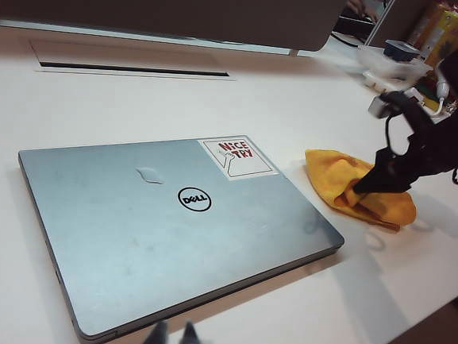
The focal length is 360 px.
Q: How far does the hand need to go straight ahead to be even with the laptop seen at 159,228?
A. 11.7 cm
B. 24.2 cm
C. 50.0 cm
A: B
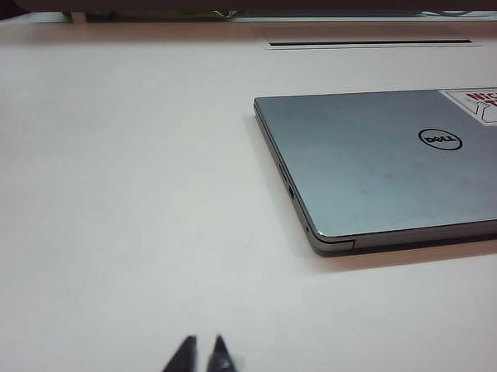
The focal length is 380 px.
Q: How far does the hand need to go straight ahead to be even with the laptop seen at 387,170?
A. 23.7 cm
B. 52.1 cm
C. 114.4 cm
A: A
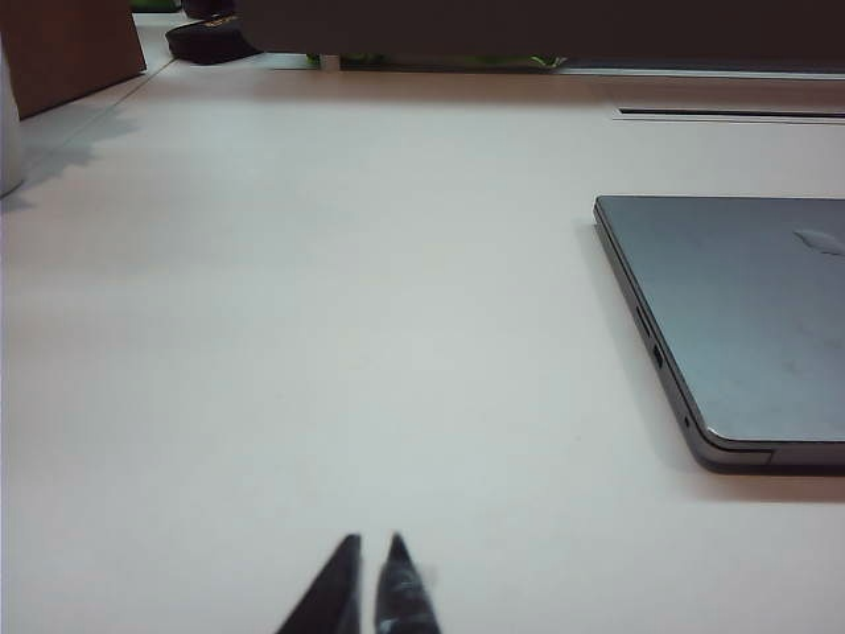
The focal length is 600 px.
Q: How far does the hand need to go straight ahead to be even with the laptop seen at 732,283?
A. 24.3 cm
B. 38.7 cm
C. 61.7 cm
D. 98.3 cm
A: A
